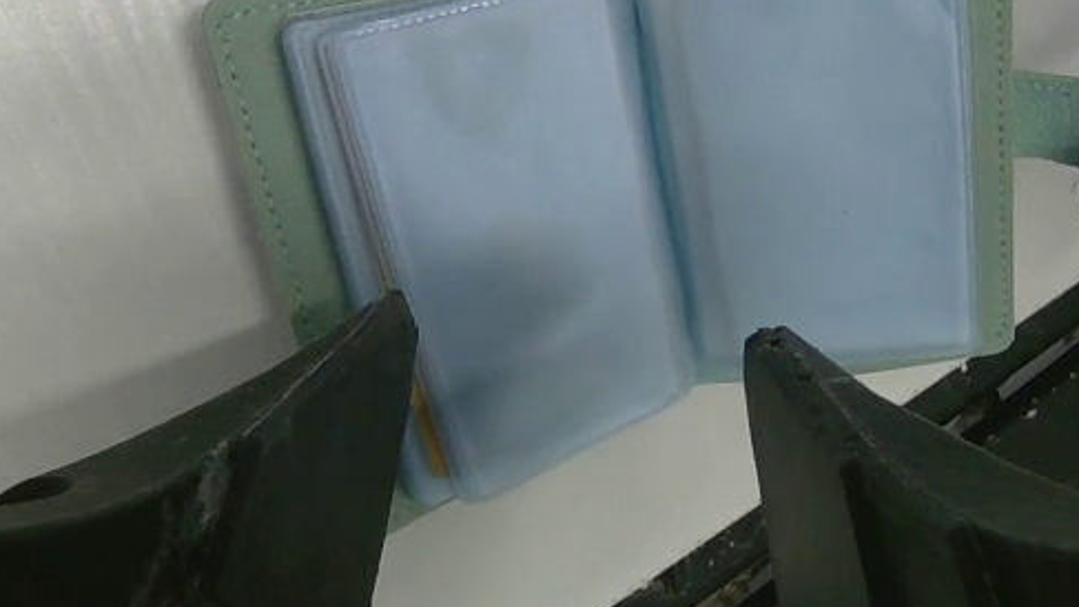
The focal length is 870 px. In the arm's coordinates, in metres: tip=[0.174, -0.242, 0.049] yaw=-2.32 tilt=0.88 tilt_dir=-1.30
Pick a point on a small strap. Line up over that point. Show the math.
Small strap: at (1069, 118)
Going straight down, the gripper lands at: (518, 319)
Error right in the image ≈ 0.110 m
Error up in the image ≈ 0.037 m
Image right, in the arm's axes = (cos(yaw), sin(yaw)) = (cos(-2.32), sin(-2.32)) = (-0.681, -0.732)
Image up, in the arm's axes = (-sin(yaw), cos(yaw)) = (0.732, -0.681)
Move = error right × image right + error up × image up = 0.110 × (-0.681, -0.732) + 0.037 × (0.732, -0.681) = (-0.048, -0.106) m
New position = tip + move = (0.174, -0.242) + (-0.048, -0.106) = (0.126, -0.348) m
Distance to move = √((-0.048)² + (-0.106)²) = 0.116 m
Lined up already (within 0.02 m)? 0.116 ≥ 0.02, so no
